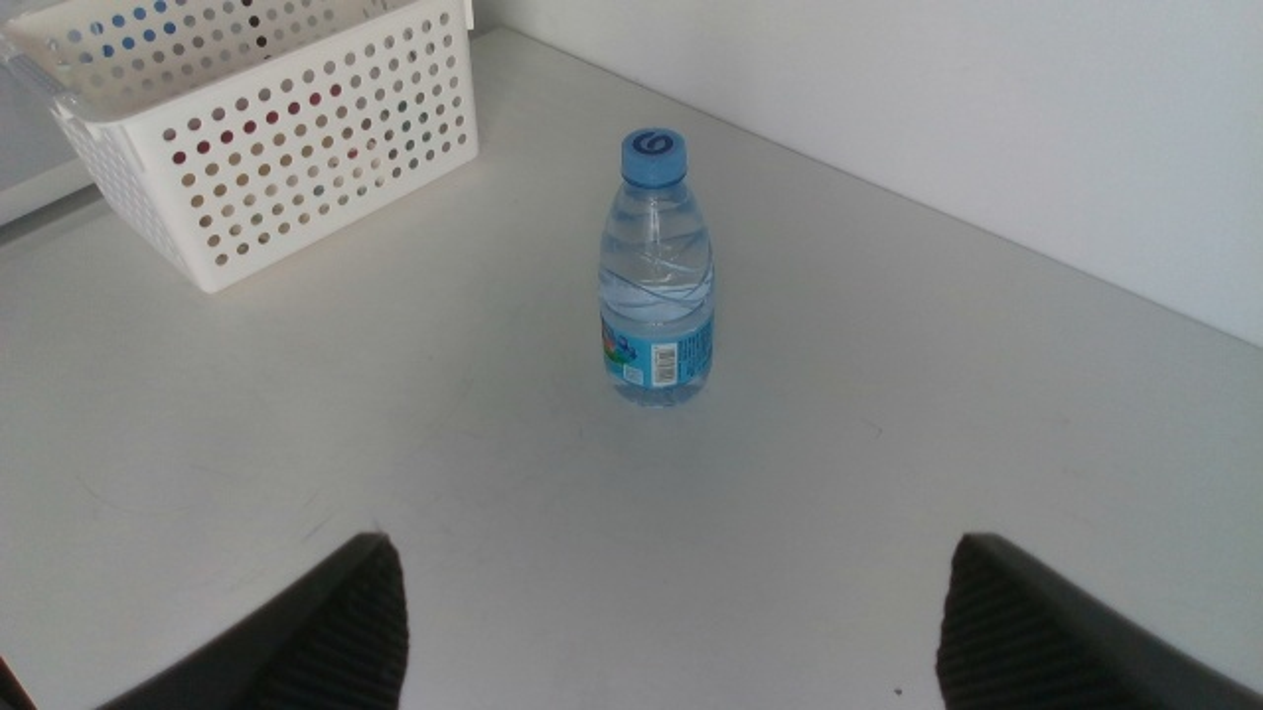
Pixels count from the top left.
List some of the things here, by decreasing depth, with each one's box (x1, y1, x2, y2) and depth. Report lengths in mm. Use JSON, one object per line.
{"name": "white plastic basket", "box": [0, 0, 478, 292], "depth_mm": 540}
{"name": "clear plastic water bottle", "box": [600, 128, 714, 406], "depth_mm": 440}

